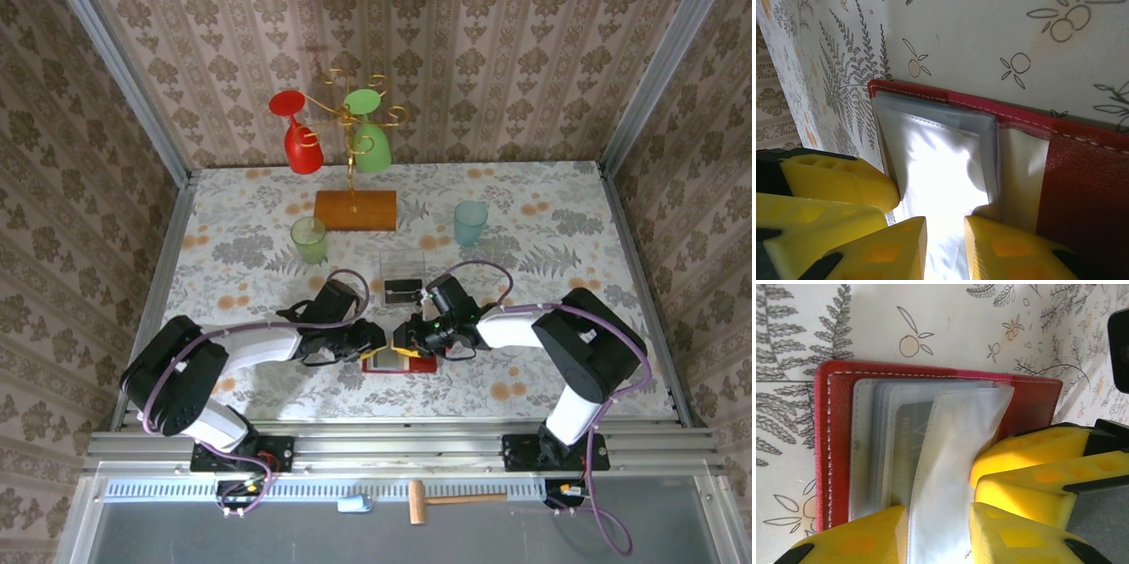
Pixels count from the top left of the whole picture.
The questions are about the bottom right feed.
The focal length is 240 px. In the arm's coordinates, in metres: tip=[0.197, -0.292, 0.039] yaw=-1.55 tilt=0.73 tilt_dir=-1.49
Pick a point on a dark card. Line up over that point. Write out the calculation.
Dark card: pixel (910, 427)
Where the gripper would land: (910, 493)
Offset right in the image ≈ 0.001 m
Offset up in the image ≈ 0.032 m
Image right, in the arm's axes = (cos(yaw), sin(yaw)) = (cos(-1.55), sin(-1.55)) = (0.021, -1.000)
Image up, in the arm's axes = (-sin(yaw), cos(yaw)) = (1.000, 0.021)
Move = offset right · image right + offset up · image up = 0.001 · (0.021, -1.000) + 0.032 · (1.000, 0.021) = (0.032, 0.000) m
Target = tip + move = (0.197, -0.292) + (0.032, 0.000) = (0.229, -0.292) m
Distance to move = √(0.032² + 0.000²) = 0.032 m
Already lined up (within 0.02 m)? 0.032 ≥ 0.02, so no
